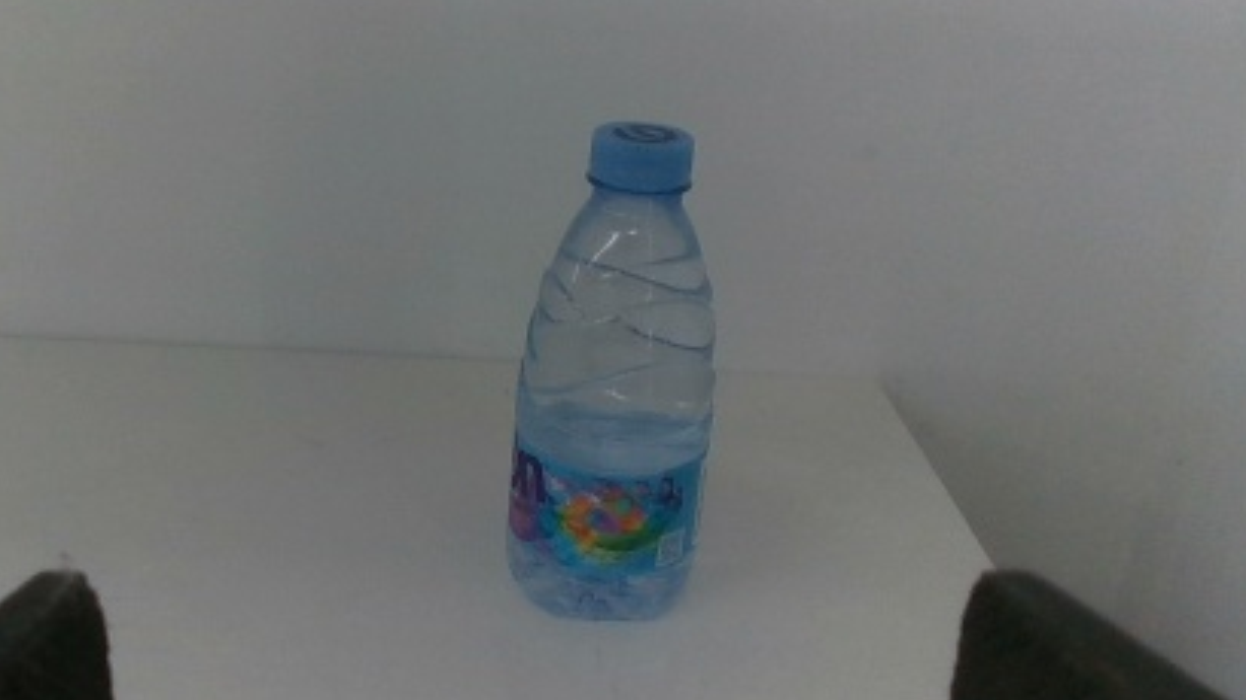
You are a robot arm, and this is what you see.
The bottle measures 64 mm across.
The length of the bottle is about 164 mm.
